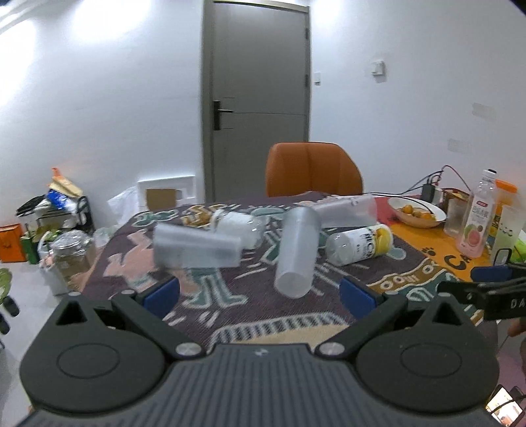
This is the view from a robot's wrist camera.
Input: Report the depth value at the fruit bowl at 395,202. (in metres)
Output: The depth is 0.703 metres.
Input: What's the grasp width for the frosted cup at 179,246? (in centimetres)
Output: The frosted cup at 179,246: about 6.7 centimetres.
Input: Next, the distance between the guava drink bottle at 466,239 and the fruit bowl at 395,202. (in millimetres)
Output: ~285 millimetres
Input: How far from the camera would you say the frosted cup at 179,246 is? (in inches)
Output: Its depth is about 15.2 inches.
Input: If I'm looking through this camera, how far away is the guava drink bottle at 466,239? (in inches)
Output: Estimated at 17.8 inches.
